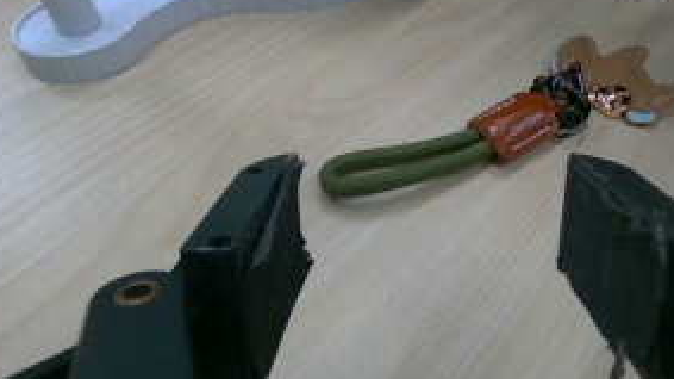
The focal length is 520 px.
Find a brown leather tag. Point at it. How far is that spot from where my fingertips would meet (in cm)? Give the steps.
Where the fingertips would meet: at (439, 184), depth ≈ 11.2 cm
Brown leather tag: at (518, 125), depth ≈ 20.9 cm
Forward = object depth - fingertip depth = 20.9 - 11.2 = 9.7 cm
Right of the fingertips ≈ 4.1 cm
Down from the fingertips ≈ -1.8 cm
Distance = sqrt(forward^2 + right^2 + down^2) = sqrt(9.7^2 + 4.1^2 + (-1.8)^2) = 10.7 cm
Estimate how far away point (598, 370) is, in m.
0.156
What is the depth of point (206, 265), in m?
0.069
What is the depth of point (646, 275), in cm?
7.4
